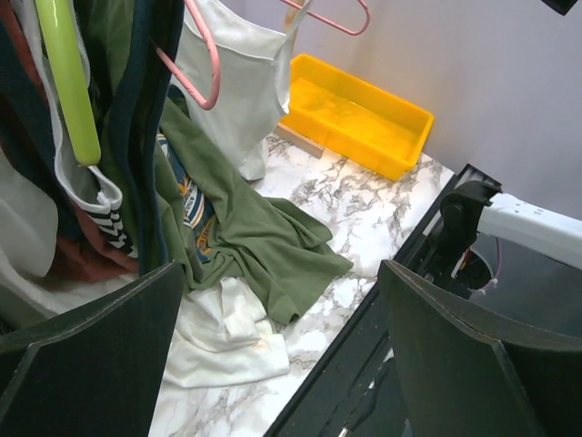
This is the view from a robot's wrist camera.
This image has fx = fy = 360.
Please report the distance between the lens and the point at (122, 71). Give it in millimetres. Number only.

238

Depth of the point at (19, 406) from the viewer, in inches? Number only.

2.5

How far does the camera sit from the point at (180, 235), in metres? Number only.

0.385

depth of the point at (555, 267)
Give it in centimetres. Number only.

70.7

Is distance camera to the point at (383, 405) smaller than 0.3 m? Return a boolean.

false

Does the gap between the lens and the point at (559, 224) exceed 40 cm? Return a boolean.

true

